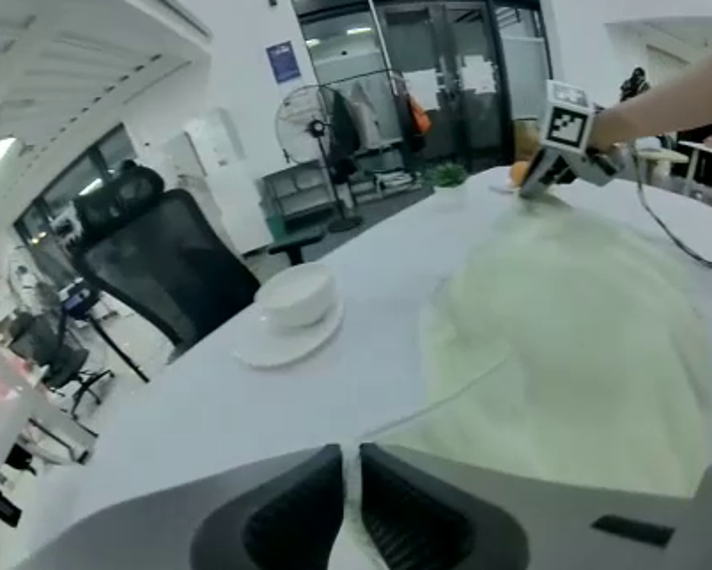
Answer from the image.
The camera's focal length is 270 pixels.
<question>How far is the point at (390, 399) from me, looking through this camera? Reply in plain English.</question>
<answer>Maybe 213mm.</answer>
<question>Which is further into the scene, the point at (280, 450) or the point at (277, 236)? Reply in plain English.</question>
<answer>The point at (277, 236) sits farther back.</answer>
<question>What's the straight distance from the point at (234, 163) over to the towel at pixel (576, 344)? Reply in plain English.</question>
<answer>About 3236mm, straight-line.</answer>
